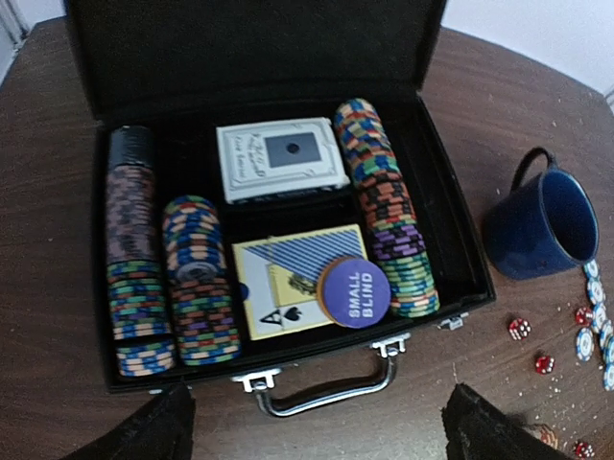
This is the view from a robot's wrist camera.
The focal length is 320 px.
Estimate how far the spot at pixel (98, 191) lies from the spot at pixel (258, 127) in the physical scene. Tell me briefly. Somewhere around 13.3 centimeters.
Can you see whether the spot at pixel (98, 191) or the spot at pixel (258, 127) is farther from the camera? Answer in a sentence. That would be the spot at pixel (258, 127).
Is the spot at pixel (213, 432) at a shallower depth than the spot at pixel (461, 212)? Yes.
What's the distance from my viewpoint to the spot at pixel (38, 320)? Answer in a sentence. It's roughly 18.9 centimeters from the lens.
